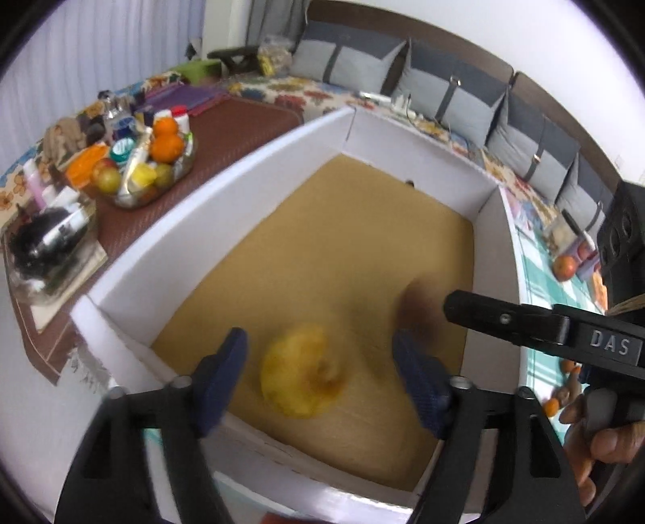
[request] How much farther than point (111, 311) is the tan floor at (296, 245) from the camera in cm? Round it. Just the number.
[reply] 16
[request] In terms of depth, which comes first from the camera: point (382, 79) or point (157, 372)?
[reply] point (157, 372)
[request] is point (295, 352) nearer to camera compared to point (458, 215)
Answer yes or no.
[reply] Yes.
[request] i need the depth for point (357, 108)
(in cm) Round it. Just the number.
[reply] 37
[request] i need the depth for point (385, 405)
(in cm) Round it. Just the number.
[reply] 20
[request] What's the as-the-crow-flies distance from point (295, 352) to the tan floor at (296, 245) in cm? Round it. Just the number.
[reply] 15
